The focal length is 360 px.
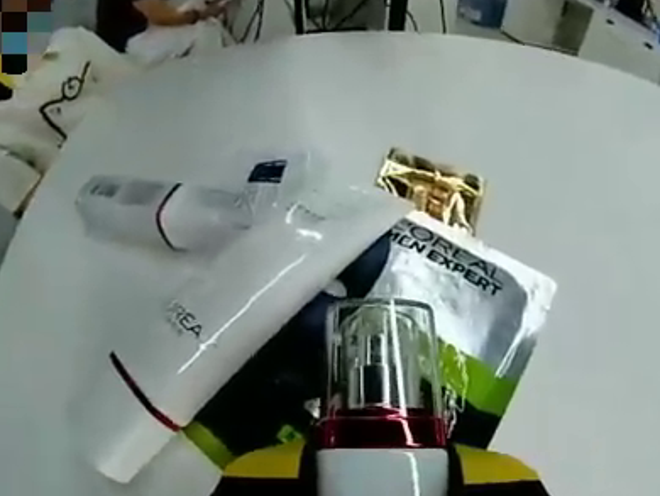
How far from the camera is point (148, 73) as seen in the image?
1.297 feet

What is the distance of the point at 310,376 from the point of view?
0.450ft

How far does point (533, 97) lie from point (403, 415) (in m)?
0.364

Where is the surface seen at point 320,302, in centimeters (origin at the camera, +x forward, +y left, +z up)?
(16.0, 0.4, -2.4)

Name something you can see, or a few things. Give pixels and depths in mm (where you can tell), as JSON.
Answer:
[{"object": "long white tube", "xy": [246, 325], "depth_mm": 133}, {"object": "small gold foil packet", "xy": [432, 187], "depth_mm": 207}, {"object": "clear cap", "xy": [378, 358]}, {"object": "clear-and-white tube", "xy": [151, 205]}, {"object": "small clear packet", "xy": [271, 175]}, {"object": "flat sachet", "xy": [466, 300], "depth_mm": 156}]

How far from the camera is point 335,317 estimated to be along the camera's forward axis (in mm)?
120

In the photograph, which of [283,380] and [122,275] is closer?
[283,380]

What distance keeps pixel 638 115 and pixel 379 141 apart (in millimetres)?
407

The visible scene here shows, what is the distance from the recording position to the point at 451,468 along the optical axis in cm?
8.4

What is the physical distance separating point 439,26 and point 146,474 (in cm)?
222.1

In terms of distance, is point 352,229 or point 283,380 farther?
point 352,229

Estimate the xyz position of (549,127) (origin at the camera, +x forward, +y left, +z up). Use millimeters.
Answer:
(273, -195, 118)

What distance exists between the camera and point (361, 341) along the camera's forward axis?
112 mm

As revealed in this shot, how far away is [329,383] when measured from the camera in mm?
108

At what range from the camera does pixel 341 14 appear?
6.217 feet

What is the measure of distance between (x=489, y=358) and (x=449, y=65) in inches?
13.57

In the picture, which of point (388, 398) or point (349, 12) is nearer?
point (388, 398)

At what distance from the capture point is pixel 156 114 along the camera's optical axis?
30.5 centimetres
